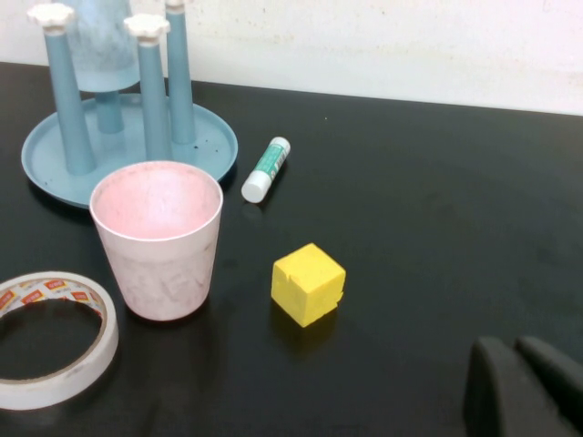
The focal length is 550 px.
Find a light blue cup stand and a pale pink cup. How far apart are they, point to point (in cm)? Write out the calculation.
Light blue cup stand: at (126, 127), depth ~ 51.0 cm
Pale pink cup: at (155, 208), depth ~ 36.1 cm
Gap across the image ~ 10.1 cm
Depth gap = 51.0 - 36.1 = 14.9 cm
Total distance = sqrt(gap across the image**2 + depth gap**2) = sqrt(10.1**2 + 14.9**2) = 18.0 cm
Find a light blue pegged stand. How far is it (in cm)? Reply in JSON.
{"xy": [97, 136], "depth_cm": 49.3}
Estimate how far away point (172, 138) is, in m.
0.492
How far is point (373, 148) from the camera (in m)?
0.532
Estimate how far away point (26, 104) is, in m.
0.531
